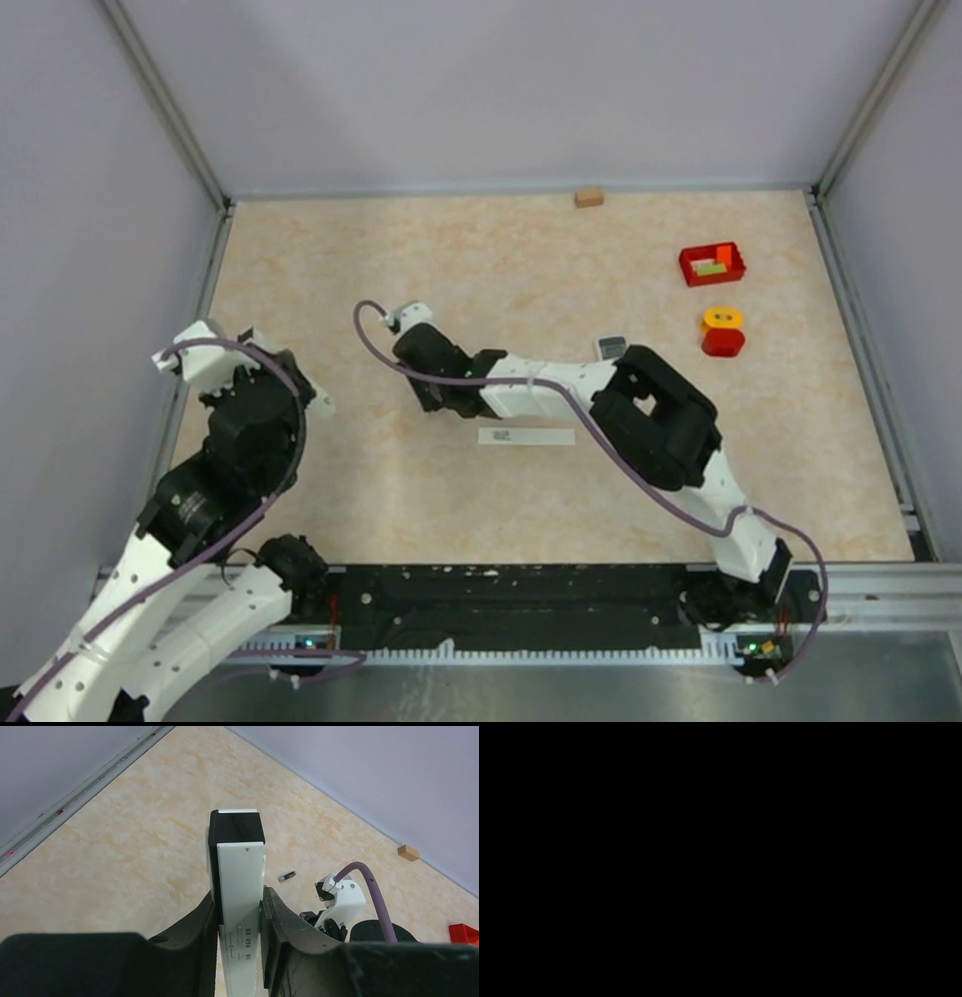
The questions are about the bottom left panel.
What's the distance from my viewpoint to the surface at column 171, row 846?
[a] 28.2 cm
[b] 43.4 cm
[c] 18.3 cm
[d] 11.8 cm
b
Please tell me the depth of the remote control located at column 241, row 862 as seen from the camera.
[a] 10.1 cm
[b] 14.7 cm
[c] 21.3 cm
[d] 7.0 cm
a
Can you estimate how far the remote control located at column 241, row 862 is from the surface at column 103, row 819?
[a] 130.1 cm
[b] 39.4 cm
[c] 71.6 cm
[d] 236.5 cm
b
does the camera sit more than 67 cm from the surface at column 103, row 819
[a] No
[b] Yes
a
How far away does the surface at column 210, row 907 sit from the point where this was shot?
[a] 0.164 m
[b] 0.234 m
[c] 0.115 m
c
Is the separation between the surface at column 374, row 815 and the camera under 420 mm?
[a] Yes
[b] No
b
